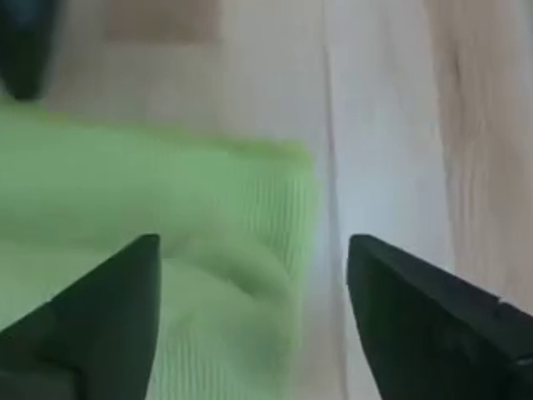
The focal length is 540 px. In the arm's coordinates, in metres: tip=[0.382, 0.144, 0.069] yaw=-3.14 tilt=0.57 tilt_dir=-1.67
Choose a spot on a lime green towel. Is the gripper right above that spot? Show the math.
Lime green towel: at (25, 189)
Where the gripper would land: (219, 263)
Gap right in the image ≈ -0.068 m
Gap up in the image ≈ 0.025 m
Image right, in the arm's axes = (cos(yaw), sin(yaw)) = (cos(-3.14), sin(-3.14)) = (-1.000, -0.002)
Image up, in the arm's axes = (-sin(yaw), cos(yaw)) = (0.002, -1.000)
Move = gap right × image right + gap up × image up = -0.068 × (-1.000, -0.002) + 0.025 × (0.002, -1.000) = (0.068, -0.025) m
Goal = tip + move = (0.382, 0.144) + (0.068, -0.025) = (0.450, 0.119) m
Distance to move = √(0.068² + (-0.025)²) = 0.072 m
Lined up (within 0.02 m)? 0.072 ≥ 0.02, so no
